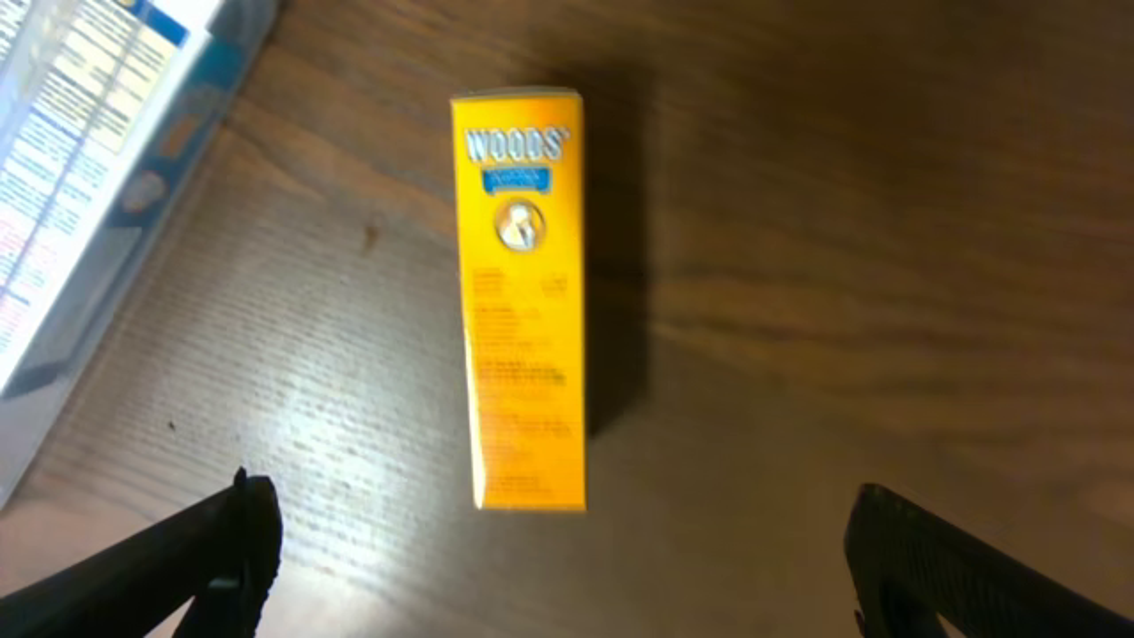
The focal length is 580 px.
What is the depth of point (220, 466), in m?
0.265
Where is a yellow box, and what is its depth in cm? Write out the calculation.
Pixel: (518, 124)
Edges: (517, 89), (521, 507)
Span in the image = sqrt((521 - 517)^2 + (507 - 89)^2) = 418 px
Actual span: about 14.2 cm
Distance = focal length * actual span / span in the image = 580 * 14.2 / 418 = 19.7 cm
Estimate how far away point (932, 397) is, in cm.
25.7
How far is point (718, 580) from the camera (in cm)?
27.5
